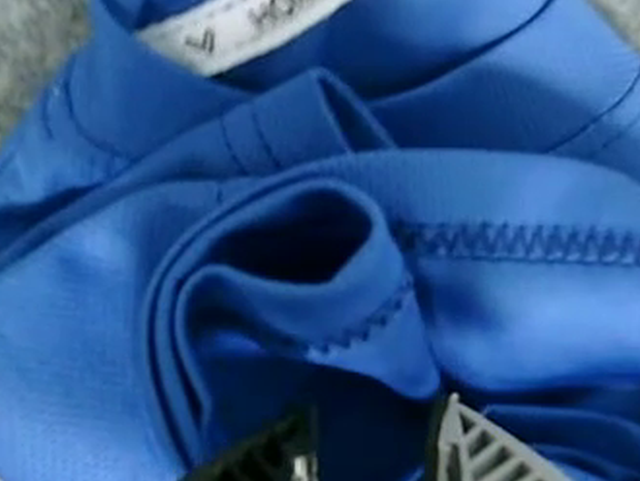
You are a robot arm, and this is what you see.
How far is it from the spot at pixel 171,90 over to the blue shirt at 324,262 (cm)?
Answer:
Approximately 3.7 centimetres.
What distance is the blue shirt at 324,262 from the camera at (cm)?
Answer:
About 13.4 centimetres from the camera.
What is the distance between the camera and the spot at pixel 355,74 (cm)?
Answer:
Around 14.4 centimetres.
Could you estimate how far the spot at pixel 427,41 is from the camera (cm)?
Answer:
It's 14.3 centimetres away.
Depth to the spot at pixel 547,138, please. (Unit: cm)
Answer:
That's 14.9 centimetres.
The spot at pixel 171,90 is how far from the camera (cm)?
Answer:
About 14.1 centimetres.
